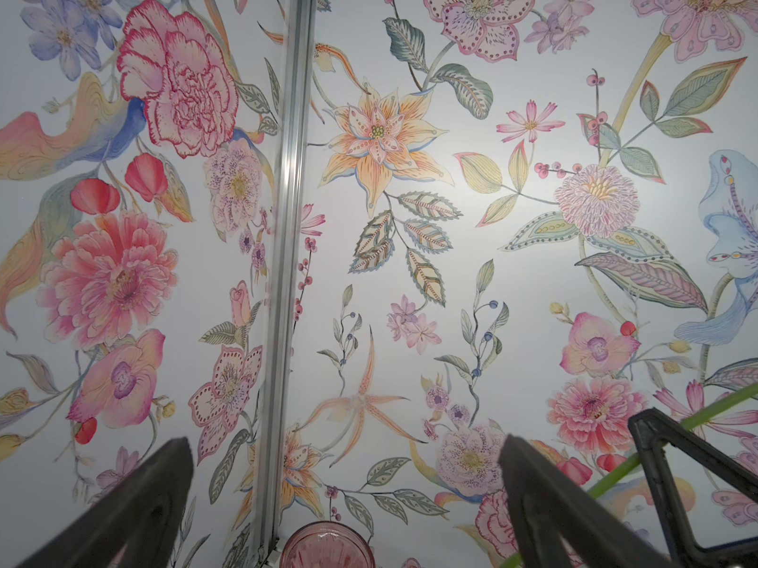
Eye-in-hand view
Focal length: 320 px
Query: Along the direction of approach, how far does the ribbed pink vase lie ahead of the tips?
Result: ~132mm
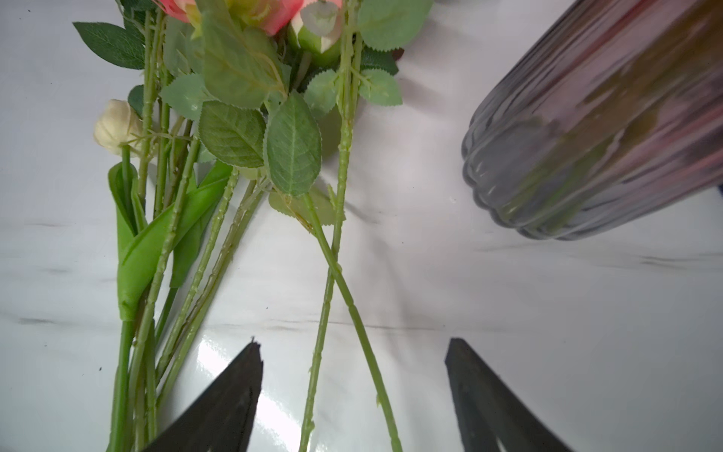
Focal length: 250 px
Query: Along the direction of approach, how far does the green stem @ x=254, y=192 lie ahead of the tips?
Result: ~108mm
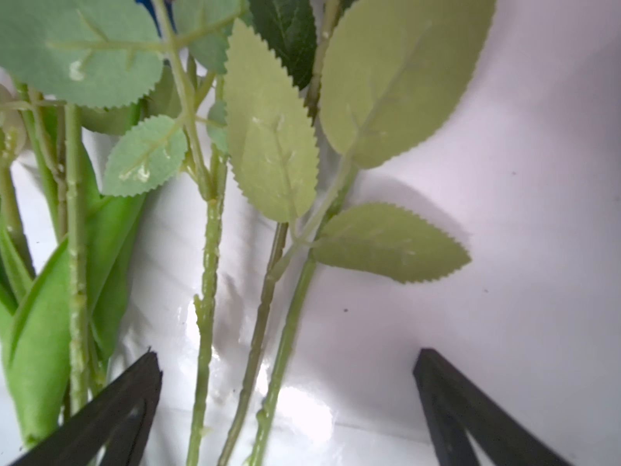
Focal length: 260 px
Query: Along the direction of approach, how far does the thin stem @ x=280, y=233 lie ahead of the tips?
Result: ~28mm
